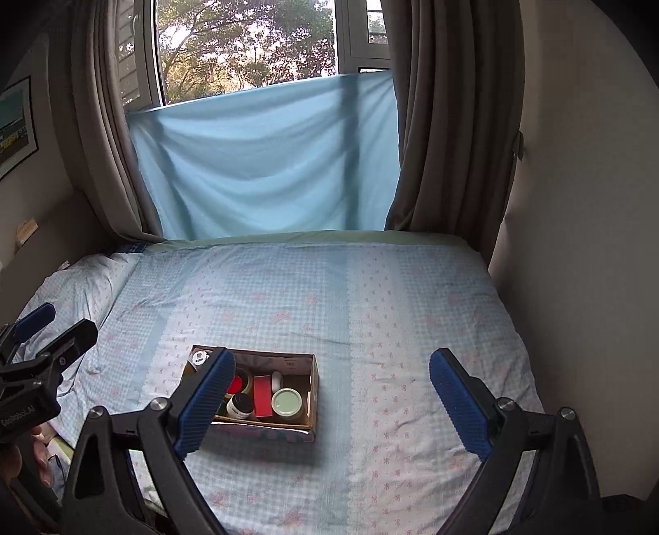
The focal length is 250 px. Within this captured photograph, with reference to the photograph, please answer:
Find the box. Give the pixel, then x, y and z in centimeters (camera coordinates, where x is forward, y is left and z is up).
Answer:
(314,395), at (46.7, 3.2, -22.5)

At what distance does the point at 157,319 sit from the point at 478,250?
51.38 inches

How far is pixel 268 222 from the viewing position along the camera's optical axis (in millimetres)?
1229

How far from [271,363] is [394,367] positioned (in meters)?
0.302

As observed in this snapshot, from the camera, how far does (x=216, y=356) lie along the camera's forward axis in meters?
0.102

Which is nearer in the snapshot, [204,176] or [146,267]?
[146,267]

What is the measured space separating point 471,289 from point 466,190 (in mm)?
415

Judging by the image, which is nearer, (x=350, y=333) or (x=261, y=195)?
(x=350, y=333)

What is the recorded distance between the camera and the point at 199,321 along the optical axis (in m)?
0.723

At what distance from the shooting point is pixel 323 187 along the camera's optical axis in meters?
1.102

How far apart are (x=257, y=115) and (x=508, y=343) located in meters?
1.239

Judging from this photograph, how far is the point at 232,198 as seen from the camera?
3.741 ft

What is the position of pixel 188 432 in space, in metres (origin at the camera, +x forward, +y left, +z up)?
(0.066, 0.049, -0.052)

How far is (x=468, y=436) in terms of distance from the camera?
7.3cm

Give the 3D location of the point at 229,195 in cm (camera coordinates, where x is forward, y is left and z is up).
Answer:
(112.8, 49.8, 42.4)

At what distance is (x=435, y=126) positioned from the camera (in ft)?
2.182

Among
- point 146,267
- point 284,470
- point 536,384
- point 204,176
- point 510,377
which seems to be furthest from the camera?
point 204,176

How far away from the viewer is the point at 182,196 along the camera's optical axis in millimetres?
1126

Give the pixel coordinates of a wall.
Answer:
(577, 205)
